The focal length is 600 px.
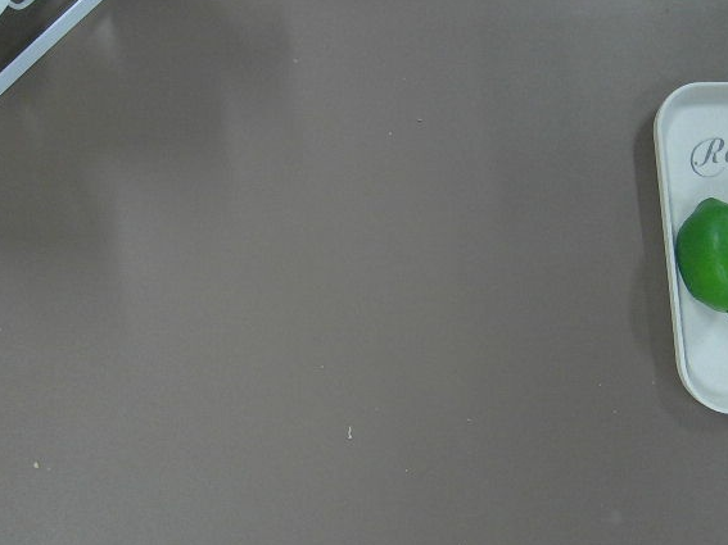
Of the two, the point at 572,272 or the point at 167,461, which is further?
the point at 572,272

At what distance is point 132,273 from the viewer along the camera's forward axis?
36.9cm

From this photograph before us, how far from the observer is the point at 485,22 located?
403 mm

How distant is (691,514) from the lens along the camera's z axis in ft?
1.270

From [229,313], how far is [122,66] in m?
0.172

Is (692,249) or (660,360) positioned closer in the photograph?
(692,249)

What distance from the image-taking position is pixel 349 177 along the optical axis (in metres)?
0.386

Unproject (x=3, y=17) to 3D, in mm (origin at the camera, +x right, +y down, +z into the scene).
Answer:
(-227, -161, 373)

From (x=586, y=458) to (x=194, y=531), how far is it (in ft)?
0.814

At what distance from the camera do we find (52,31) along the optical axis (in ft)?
1.232

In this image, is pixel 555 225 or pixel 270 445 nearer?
pixel 270 445

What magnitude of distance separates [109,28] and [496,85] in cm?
25.4

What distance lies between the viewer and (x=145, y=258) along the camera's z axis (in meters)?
0.371

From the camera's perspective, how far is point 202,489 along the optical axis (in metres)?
0.362

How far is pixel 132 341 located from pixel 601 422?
301 millimetres

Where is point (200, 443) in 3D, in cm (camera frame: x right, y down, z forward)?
(-9.9, 10.4, 36.4)

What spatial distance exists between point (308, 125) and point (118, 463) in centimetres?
24.0

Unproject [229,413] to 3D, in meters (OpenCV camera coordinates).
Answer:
(-0.083, 0.087, 0.367)

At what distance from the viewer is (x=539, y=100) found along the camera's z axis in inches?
15.83

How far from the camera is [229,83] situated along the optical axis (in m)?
0.384

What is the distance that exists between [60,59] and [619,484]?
1.469 feet
